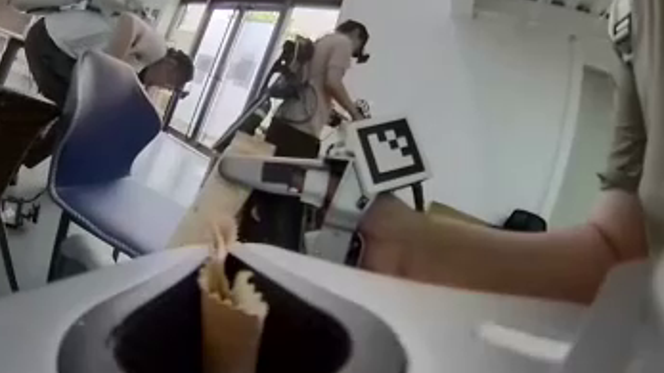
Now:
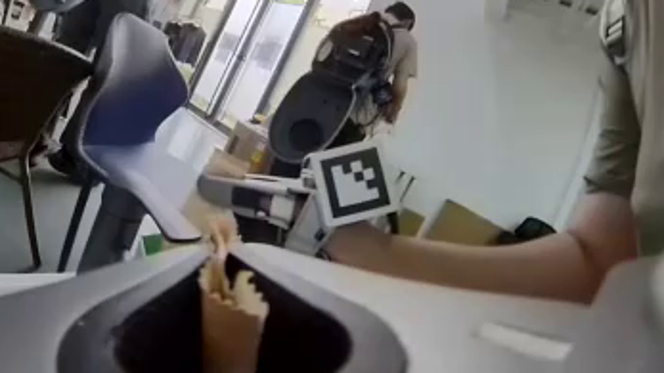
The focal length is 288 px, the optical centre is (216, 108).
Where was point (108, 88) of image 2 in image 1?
[76, 128]
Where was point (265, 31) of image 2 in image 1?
[238, 50]
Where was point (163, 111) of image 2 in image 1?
[137, 145]
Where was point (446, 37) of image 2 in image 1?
[416, 42]
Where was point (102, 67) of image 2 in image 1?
[69, 107]
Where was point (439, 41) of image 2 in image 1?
[409, 47]
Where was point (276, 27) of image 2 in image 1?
[249, 46]
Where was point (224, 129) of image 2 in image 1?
[206, 150]
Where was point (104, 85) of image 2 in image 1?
[72, 124]
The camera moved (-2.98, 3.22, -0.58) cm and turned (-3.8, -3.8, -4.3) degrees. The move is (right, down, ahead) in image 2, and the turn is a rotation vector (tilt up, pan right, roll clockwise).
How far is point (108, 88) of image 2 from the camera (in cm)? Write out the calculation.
Same point in image 1: (76, 128)
Lens distortion: too large to triangulate
Estimated depth ≈ 71.4 cm
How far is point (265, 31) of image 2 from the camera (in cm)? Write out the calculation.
Same point in image 1: (238, 50)
Lens distortion: small
Corrected for the turn = (238, 50) rotated by (3.8, 3.8, 4.3) degrees = (263, 32)
Parallax in x = 263 − 265 = -2 px, too small to triangulate
Estimated depth ≈ 407.5 cm
